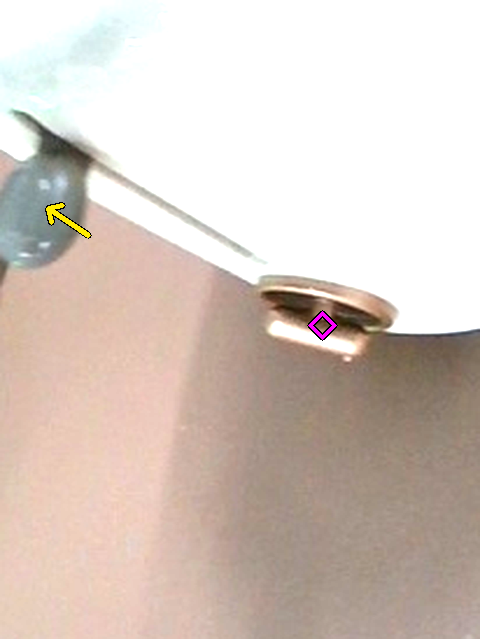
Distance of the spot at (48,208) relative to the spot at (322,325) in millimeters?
Roughly 96mm
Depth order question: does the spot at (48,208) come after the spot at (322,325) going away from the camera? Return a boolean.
False
